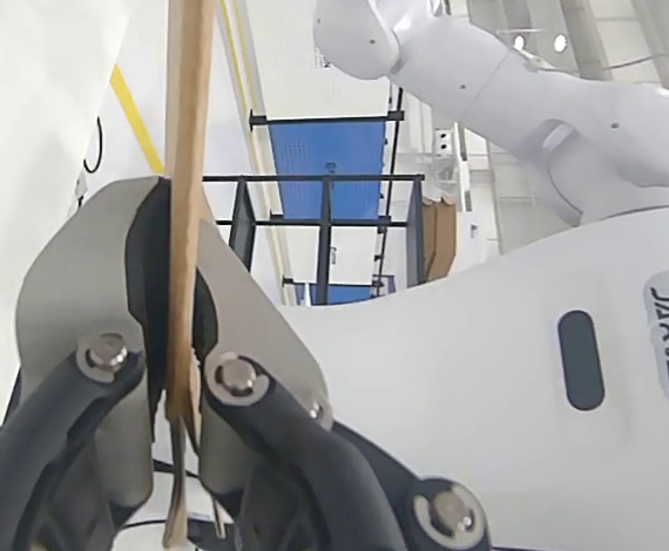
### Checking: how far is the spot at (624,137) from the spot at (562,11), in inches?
222.0

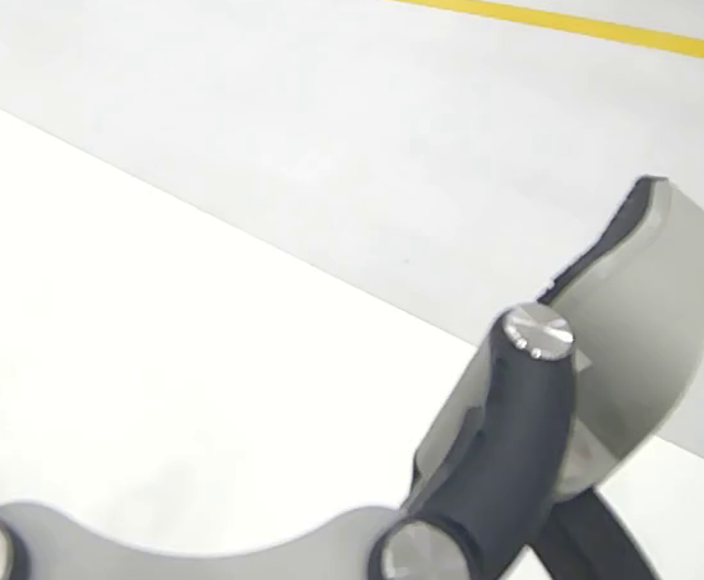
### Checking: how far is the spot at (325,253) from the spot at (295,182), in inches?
8.9

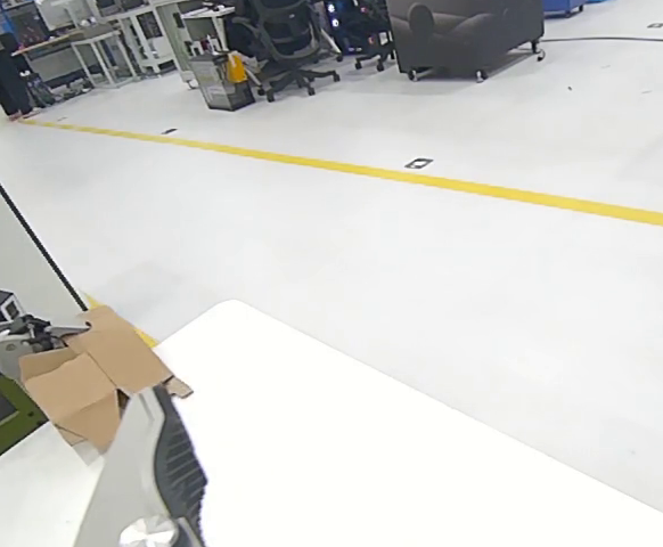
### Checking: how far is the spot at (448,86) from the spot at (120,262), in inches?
94.7

